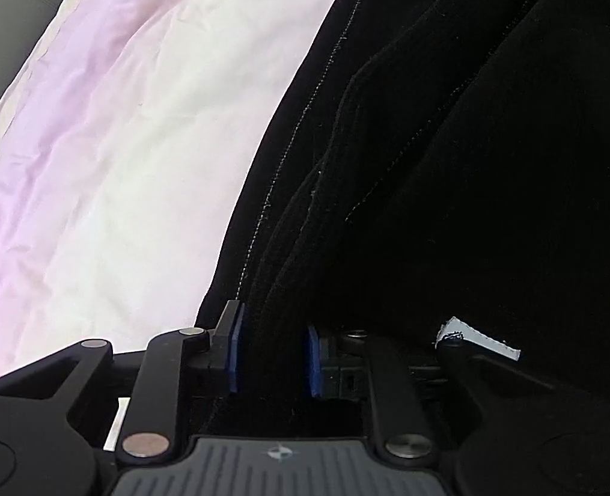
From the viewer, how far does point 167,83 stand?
371 mm

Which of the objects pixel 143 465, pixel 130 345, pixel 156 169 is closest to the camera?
pixel 143 465

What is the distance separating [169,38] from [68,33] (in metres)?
0.272

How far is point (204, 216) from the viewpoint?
1.006ft

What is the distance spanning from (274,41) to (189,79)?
0.087 metres

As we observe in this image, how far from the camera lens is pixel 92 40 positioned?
0.443 meters

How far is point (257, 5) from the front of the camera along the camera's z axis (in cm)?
34.4

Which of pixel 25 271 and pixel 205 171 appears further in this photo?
pixel 25 271

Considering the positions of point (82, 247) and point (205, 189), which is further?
point (82, 247)

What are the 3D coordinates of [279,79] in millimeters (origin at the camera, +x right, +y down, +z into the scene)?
(-18, -121, 304)

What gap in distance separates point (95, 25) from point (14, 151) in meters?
0.189

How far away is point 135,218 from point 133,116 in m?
0.110

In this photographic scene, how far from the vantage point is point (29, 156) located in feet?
1.456

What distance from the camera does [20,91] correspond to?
22.82 inches

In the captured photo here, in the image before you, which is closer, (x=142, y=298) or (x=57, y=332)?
(x=142, y=298)

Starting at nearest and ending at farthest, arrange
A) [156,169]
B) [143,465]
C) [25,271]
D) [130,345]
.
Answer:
[143,465] → [130,345] → [156,169] → [25,271]

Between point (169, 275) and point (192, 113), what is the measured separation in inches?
5.27

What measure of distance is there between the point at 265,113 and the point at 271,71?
38mm

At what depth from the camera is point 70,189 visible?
1.313 ft

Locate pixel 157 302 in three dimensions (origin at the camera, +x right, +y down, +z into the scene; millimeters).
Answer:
(-104, 40, 304)

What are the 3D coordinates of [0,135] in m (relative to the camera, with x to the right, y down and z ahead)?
(-0.472, -0.165, 0.559)

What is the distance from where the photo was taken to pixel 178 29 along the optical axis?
1.277 feet

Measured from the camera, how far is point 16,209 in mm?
440
